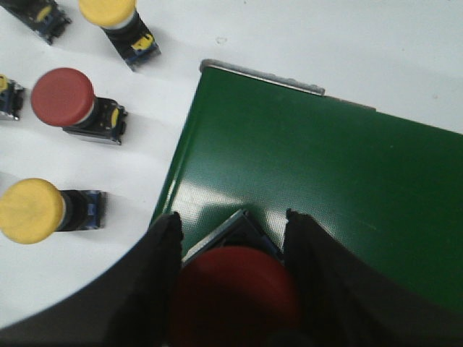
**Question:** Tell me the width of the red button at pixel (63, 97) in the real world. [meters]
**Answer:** 0.037 m

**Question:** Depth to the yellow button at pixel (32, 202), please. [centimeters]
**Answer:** 20.5 cm

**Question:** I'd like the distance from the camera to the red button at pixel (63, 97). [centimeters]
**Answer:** 21.7 cm

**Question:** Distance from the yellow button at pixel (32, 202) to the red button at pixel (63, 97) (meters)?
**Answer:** 0.065 m

